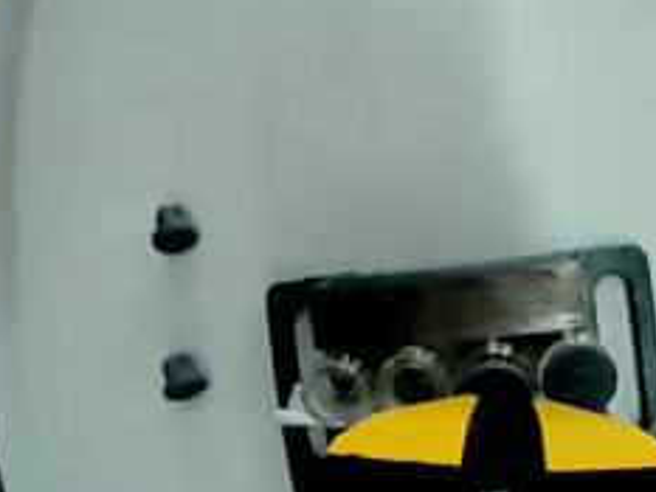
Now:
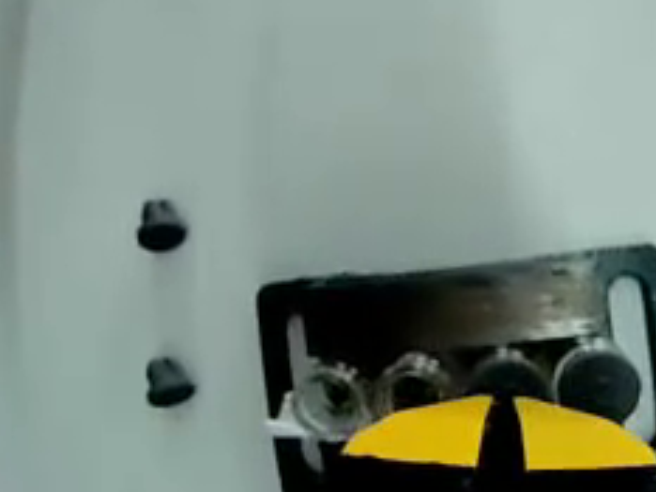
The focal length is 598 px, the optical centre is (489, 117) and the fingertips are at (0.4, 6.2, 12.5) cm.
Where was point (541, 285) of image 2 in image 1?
[529, 284]
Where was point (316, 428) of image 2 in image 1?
[323, 417]
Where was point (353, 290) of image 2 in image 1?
[357, 290]
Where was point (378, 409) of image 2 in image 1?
[380, 398]
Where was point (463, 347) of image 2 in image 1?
[458, 340]
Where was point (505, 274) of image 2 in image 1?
[495, 274]
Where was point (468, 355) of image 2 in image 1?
[463, 348]
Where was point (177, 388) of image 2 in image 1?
[192, 382]
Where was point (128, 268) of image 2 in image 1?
[142, 270]
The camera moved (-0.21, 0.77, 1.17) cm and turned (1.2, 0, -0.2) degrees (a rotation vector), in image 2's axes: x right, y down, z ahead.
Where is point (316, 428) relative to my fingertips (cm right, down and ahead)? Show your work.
Match in image 1: (323, 417)
Lens distortion: too large to triangulate
Depth by eye: about 13.5 cm
Right of the camera: about -4.5 cm
Down from the camera: about 8.0 cm
From the fingertips = (right, down, depth) - fingertips = (-4.5, 8.0, 13.5) - (0.4, 6.2, 12.5) = (-4.9, 1.8, 1.0) cm
Would the fingertips close on that exact spot? no
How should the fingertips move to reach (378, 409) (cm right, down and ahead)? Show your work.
Match in image 1: (380, 398)
Lens distortion: too large to triangulate
Depth by eye: about 13.5 cm
Right of the camera: about -2.8 cm
Down from the camera: about 7.3 cm
From the fingertips = (right, down, depth) - fingertips = (-2.8, 7.3, 13.5) - (0.4, 6.2, 12.5) = (-3.2, 1.1, 1.0) cm
Would the fingertips close on that exact spot? maybe
